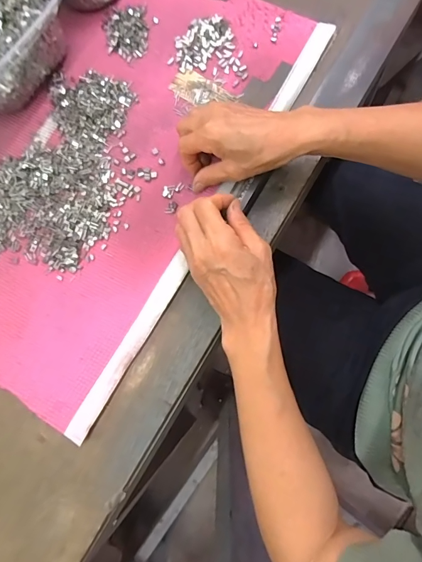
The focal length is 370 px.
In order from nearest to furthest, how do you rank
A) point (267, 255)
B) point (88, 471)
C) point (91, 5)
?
1. point (267, 255)
2. point (88, 471)
3. point (91, 5)

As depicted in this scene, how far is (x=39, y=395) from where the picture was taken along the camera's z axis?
38.9 centimetres

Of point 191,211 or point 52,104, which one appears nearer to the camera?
point 191,211

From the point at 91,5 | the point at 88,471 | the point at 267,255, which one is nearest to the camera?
the point at 267,255

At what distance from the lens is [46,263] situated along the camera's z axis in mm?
407

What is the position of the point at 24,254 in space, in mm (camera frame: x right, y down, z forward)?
(-201, -30, 416)

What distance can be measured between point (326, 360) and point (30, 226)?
406 mm

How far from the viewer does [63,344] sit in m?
0.397

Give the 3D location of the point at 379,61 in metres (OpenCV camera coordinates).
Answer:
(0.196, -0.256, 0.392)

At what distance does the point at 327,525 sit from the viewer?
29.8cm

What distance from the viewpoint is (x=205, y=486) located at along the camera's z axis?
3.495 ft

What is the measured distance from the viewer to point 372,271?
576 millimetres

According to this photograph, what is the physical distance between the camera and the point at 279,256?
24.63 inches

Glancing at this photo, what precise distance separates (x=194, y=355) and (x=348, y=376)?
0.227 meters

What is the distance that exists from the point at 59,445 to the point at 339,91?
48.0 centimetres

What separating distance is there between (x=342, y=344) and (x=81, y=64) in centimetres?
49.5

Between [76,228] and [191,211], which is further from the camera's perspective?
[76,228]

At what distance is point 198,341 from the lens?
0.387m

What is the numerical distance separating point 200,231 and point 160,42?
0.902ft

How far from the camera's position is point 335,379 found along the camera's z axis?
1.611ft

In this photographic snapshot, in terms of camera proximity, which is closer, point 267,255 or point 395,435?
point 267,255

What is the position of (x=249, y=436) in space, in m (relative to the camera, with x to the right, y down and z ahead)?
(0.035, 0.133, 0.328)

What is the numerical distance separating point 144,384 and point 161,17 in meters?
0.434
